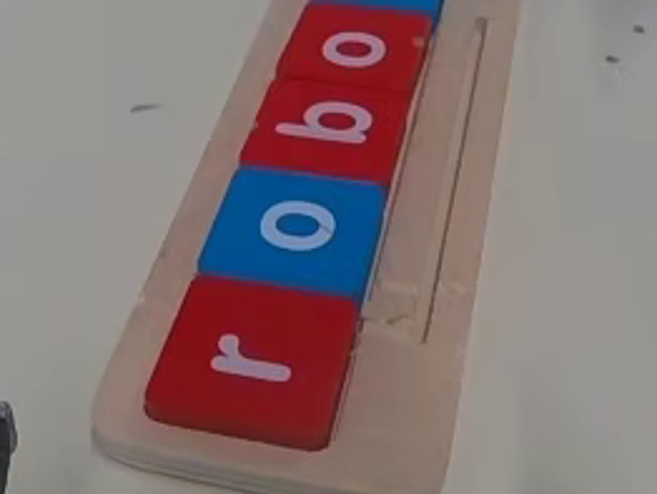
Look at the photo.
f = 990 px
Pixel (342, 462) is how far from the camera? 6.2 inches
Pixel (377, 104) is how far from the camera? 8.5 inches
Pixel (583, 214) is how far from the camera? 8.2 inches
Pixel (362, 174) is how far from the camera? 7.9 inches
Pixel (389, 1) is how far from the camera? 9.7 inches
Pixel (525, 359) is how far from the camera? 7.1 inches
